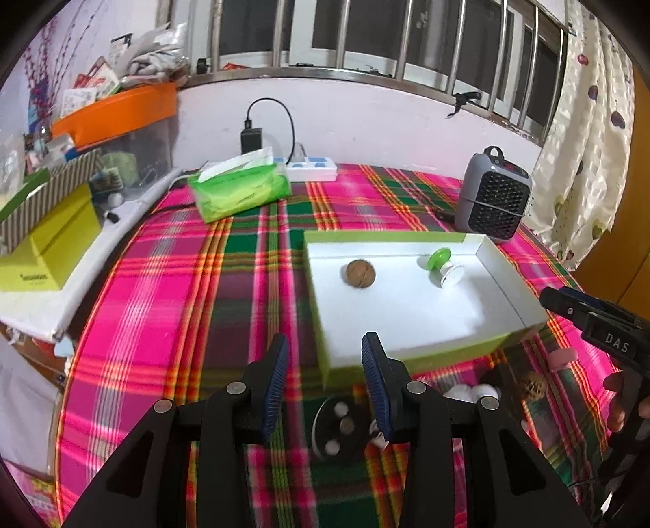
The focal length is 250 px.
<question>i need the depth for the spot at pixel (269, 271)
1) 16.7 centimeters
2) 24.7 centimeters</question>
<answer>2</answer>
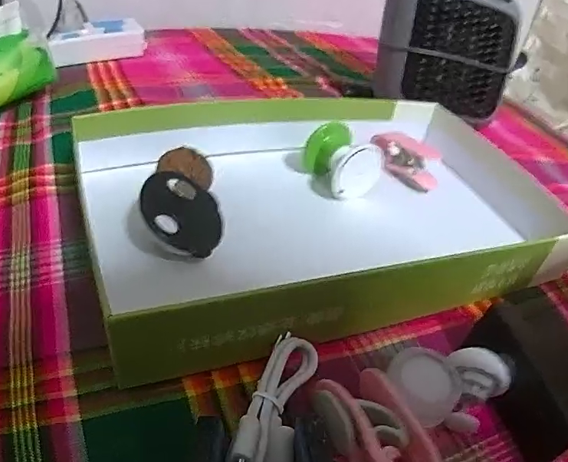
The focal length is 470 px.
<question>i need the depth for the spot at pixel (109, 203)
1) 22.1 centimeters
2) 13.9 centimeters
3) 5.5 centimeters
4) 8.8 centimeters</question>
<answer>1</answer>
